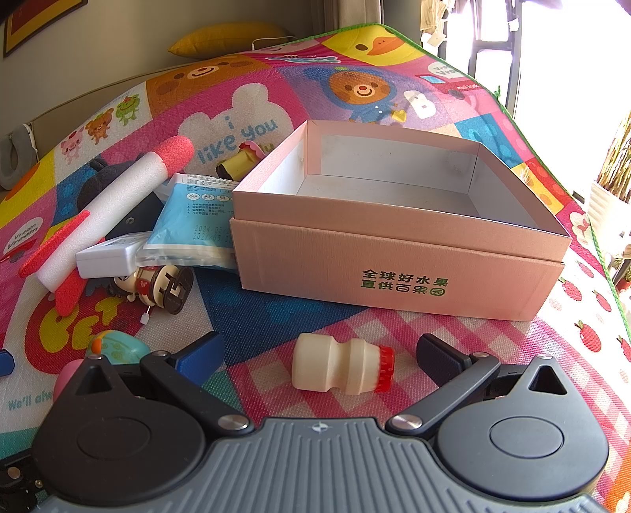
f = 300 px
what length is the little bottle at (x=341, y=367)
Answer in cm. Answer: 4.3 centimeters.
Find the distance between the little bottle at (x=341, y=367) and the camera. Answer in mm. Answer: 119 millimeters.
